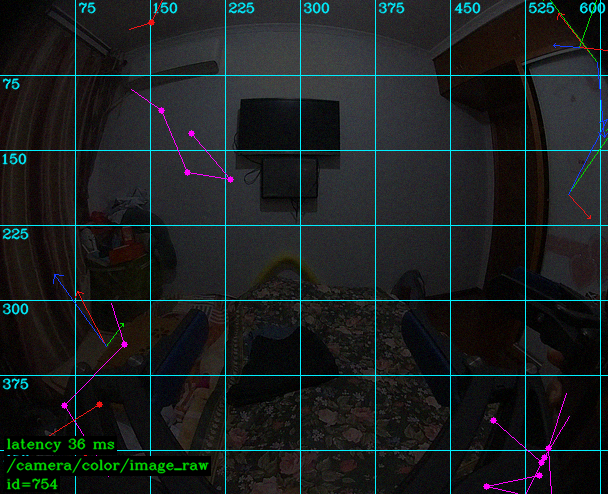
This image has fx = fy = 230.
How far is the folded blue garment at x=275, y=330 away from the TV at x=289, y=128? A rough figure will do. about 1.3 m
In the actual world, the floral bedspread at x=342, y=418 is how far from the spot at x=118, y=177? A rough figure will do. about 2.1 m
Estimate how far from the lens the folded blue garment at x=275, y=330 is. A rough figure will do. about 0.7 m
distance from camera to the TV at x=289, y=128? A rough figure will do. about 1.5 m
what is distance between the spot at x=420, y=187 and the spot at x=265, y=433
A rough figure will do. about 2.0 m
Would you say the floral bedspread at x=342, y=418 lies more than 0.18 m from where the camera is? yes
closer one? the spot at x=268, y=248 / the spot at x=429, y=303 the spot at x=268, y=248
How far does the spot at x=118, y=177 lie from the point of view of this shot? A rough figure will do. about 1.4 m
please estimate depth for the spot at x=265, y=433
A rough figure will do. about 0.3 m
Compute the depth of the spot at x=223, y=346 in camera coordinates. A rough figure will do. about 0.7 m
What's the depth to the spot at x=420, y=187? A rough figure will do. about 1.8 m
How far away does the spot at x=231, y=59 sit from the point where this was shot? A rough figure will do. about 1.4 m
